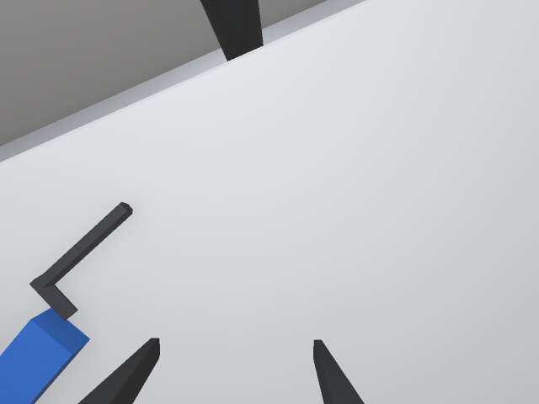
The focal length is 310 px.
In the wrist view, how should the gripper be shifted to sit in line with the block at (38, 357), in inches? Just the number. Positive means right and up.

[-3.4, -0.3]

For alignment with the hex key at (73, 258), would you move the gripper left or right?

left

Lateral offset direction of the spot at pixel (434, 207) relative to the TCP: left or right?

right

